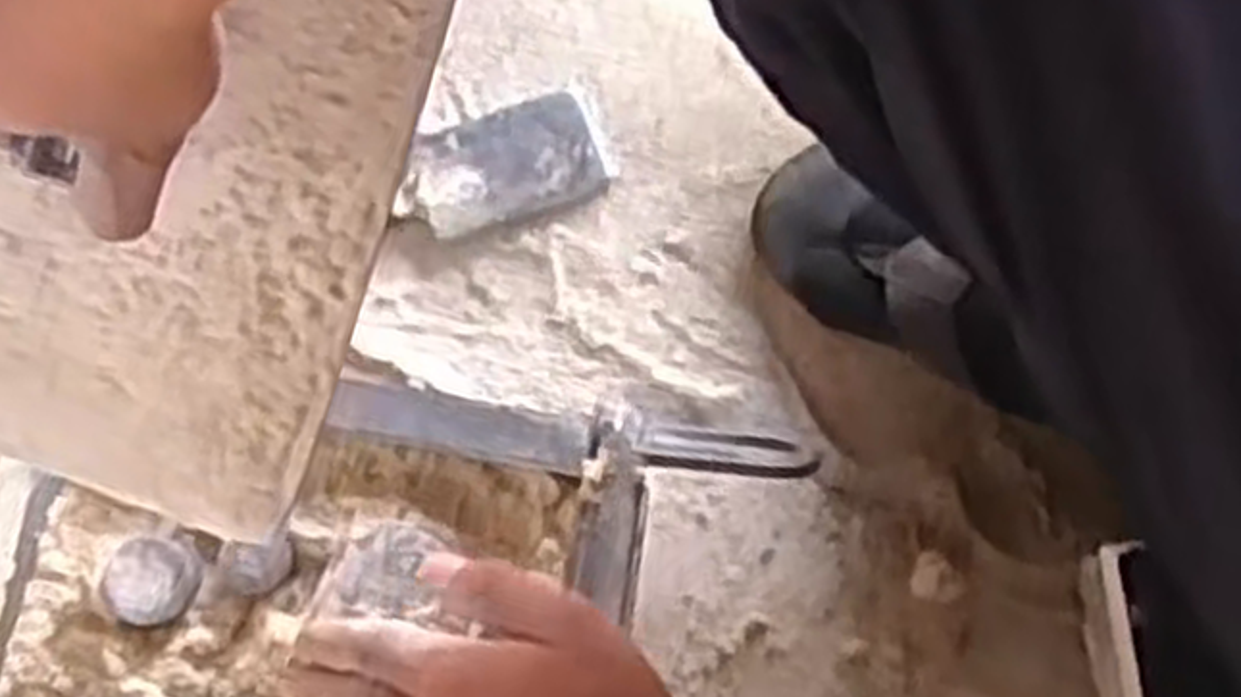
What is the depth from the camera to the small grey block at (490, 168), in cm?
73.2
